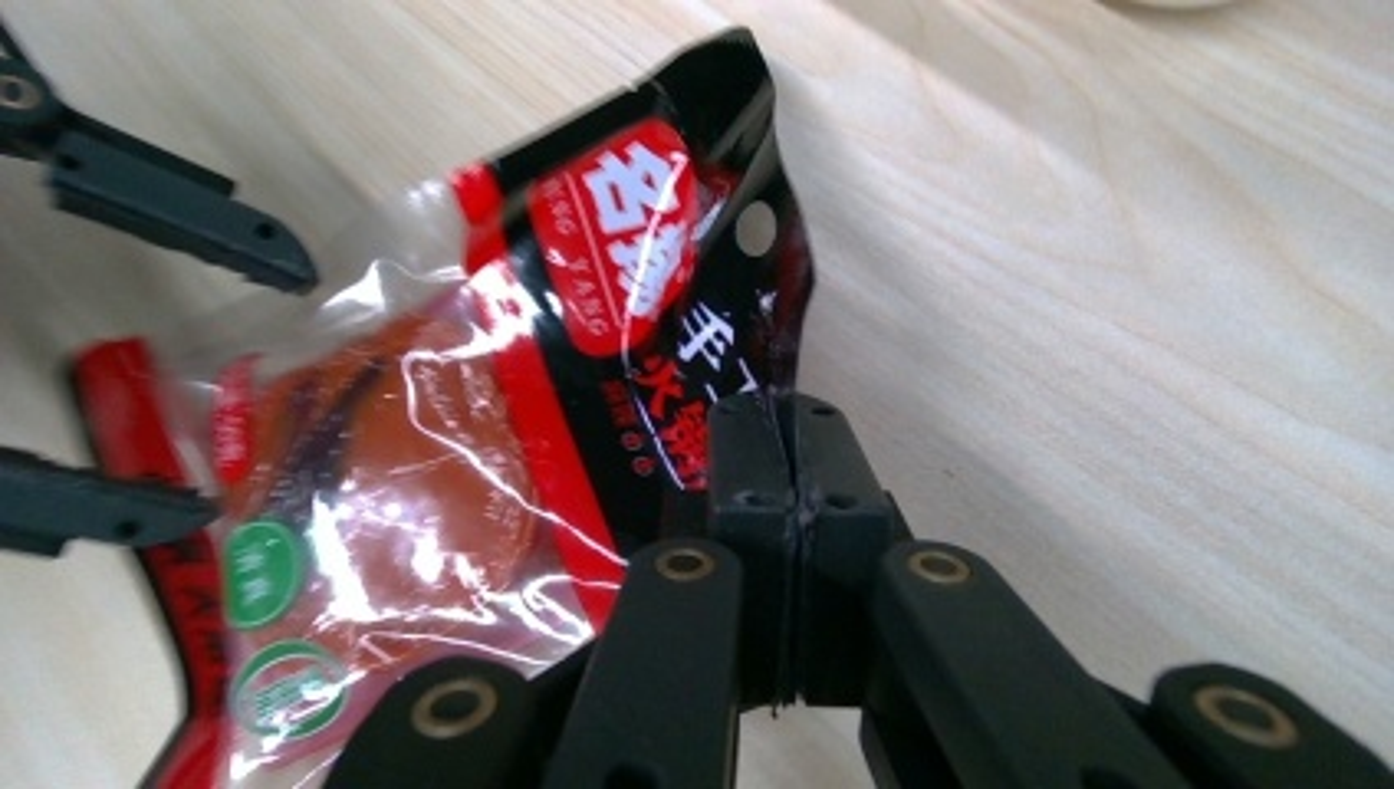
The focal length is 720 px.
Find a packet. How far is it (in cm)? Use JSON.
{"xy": [438, 419], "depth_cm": 12.1}
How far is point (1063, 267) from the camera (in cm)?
12.6
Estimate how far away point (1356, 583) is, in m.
0.109
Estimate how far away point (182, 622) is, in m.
0.118
